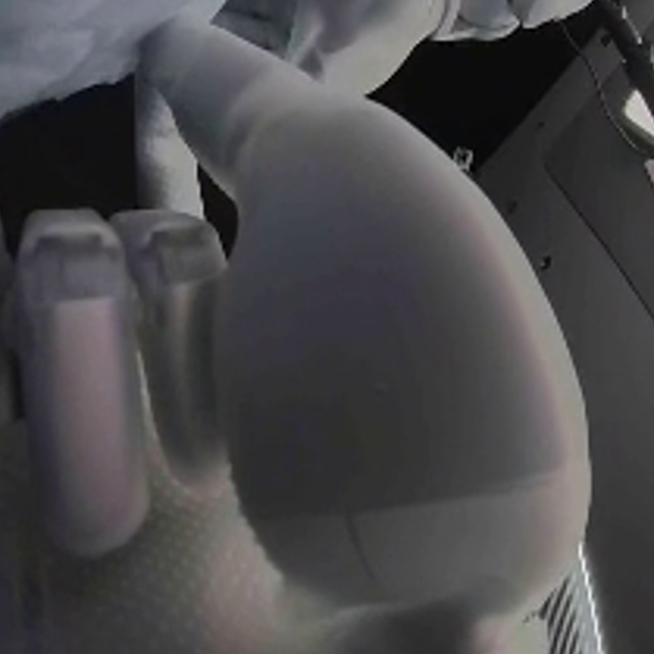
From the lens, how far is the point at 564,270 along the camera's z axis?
171.9 centimetres

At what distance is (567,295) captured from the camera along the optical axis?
65.05 inches

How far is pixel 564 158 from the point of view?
78.01 inches

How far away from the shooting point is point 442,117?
251.1 cm

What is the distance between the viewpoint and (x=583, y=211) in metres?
1.747

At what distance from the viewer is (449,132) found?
100.50 inches
